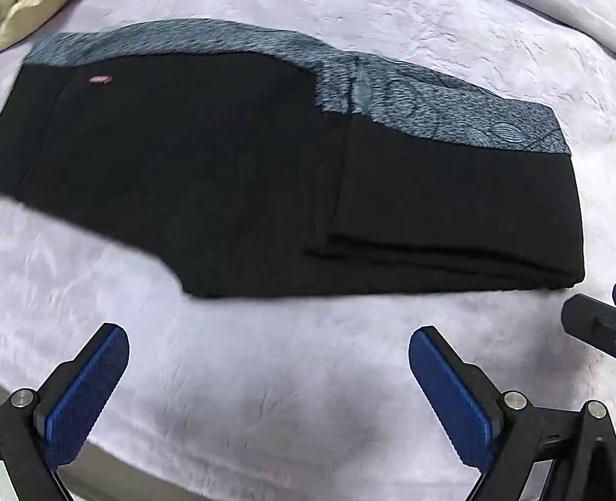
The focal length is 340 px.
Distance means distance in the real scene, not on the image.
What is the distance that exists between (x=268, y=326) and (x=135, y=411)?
0.430 feet

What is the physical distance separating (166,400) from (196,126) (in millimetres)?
213

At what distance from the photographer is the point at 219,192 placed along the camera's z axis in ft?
0.762

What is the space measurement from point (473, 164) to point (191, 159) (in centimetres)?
21.3

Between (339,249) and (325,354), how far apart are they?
82 mm

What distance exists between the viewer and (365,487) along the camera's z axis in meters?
0.222

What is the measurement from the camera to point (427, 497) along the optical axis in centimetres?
22.0

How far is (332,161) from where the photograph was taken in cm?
23.2

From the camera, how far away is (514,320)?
257 mm

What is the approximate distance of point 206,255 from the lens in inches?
9.03

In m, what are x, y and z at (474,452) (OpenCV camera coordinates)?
(0.044, 0.052, 0.067)

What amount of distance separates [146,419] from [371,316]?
195 millimetres

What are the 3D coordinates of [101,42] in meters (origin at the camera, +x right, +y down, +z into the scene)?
(-0.197, -0.204, 0.237)

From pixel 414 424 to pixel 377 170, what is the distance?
0.639 ft

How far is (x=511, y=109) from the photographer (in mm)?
249

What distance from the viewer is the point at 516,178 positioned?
230mm

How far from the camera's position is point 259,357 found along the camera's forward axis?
0.240 m

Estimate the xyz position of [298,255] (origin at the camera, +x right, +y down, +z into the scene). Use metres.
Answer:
(-0.006, 0.004, 0.230)
